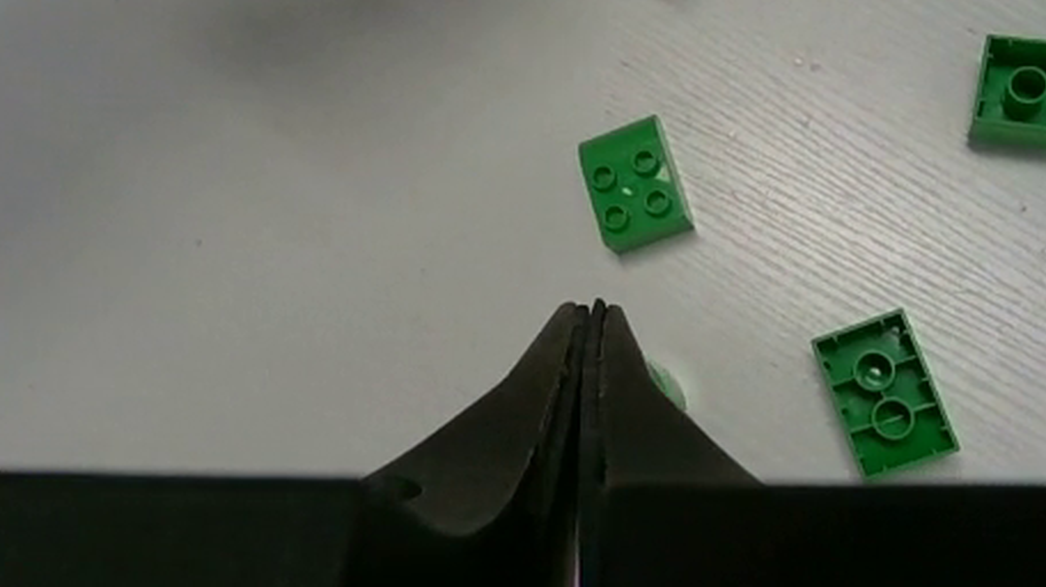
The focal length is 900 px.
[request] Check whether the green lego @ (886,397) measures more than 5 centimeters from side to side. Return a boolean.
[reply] False
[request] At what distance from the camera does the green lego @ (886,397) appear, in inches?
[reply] 11.2 inches
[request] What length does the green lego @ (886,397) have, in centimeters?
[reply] 4.6 centimeters
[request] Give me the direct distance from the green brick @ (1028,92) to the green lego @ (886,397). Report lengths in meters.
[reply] 0.117 meters
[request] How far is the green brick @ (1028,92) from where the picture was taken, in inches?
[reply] 12.1 inches
